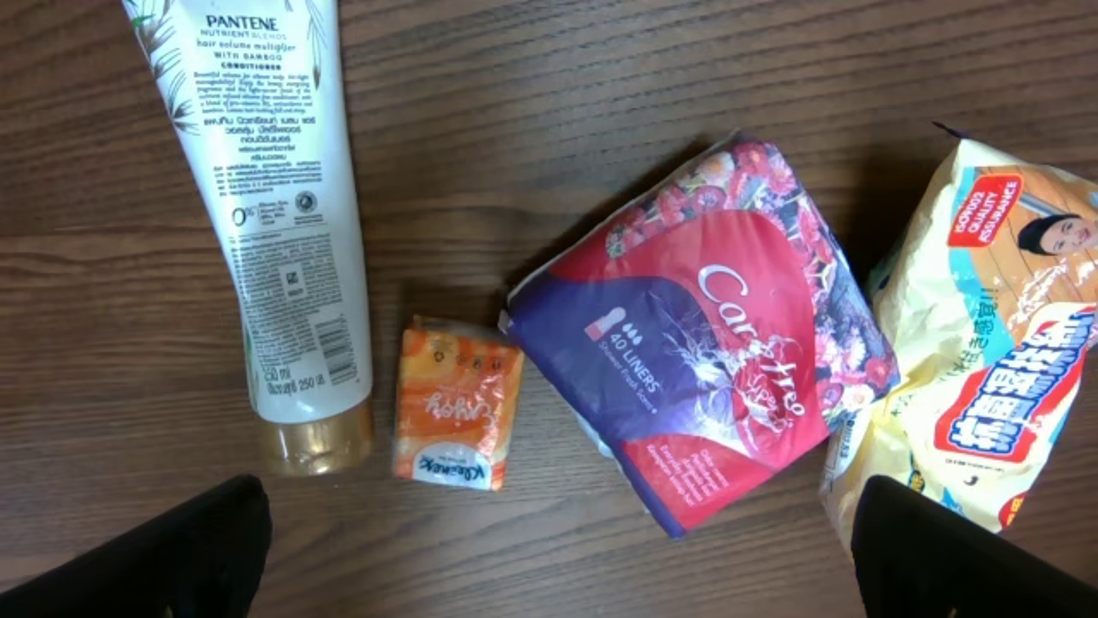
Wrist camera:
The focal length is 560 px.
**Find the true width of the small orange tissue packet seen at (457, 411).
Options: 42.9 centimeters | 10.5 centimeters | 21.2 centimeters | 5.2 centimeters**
5.2 centimeters

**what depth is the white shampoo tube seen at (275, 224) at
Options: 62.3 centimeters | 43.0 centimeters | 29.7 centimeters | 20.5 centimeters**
20.5 centimeters

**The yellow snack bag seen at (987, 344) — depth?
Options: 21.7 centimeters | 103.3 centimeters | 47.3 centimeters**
21.7 centimeters

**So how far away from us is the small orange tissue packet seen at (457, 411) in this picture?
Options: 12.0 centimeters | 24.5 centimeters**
24.5 centimeters

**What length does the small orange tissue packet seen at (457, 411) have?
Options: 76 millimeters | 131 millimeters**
76 millimeters

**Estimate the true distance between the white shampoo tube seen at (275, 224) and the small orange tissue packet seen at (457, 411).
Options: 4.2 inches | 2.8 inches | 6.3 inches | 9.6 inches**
4.2 inches

